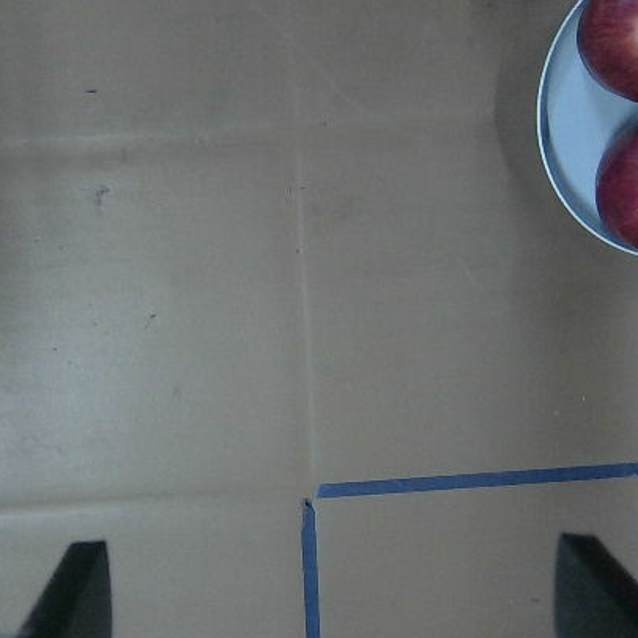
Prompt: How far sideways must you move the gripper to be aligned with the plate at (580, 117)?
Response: Right 0.171 m

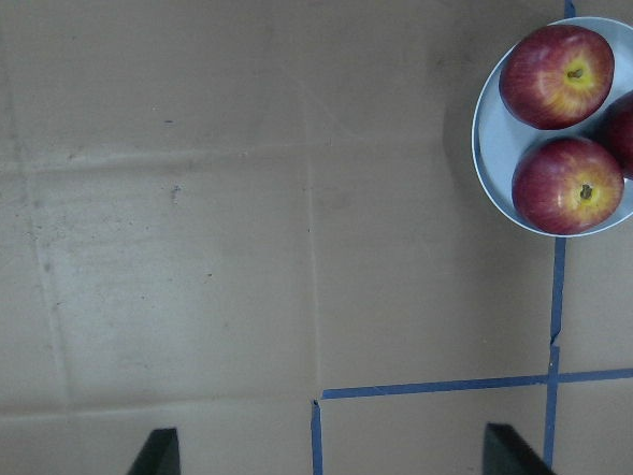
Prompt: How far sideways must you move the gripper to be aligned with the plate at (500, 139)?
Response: Right 0.171 m

